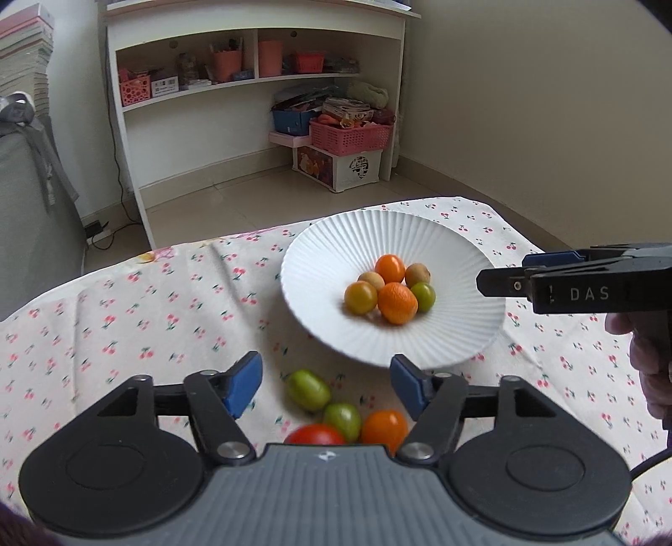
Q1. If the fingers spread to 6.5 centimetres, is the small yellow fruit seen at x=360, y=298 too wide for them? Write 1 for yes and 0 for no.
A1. 0

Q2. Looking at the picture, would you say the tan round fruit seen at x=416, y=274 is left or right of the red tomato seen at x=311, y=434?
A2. right

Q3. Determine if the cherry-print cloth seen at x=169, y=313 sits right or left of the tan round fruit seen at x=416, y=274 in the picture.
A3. left

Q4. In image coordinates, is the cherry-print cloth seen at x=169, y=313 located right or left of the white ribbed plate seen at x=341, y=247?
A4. left

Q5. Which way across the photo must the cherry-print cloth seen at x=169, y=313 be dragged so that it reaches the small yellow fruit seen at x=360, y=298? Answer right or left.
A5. right

